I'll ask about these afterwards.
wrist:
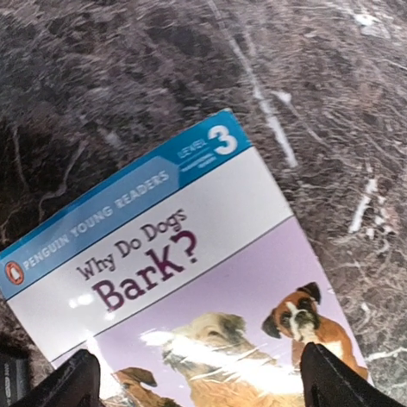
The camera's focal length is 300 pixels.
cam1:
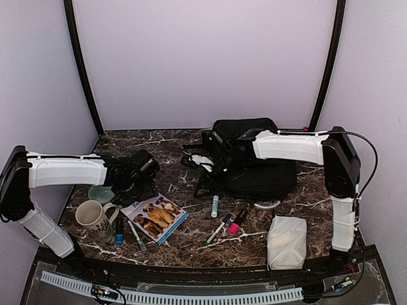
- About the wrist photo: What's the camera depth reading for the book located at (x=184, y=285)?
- 141 millimetres
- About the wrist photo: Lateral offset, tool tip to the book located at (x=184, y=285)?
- left: 7 millimetres
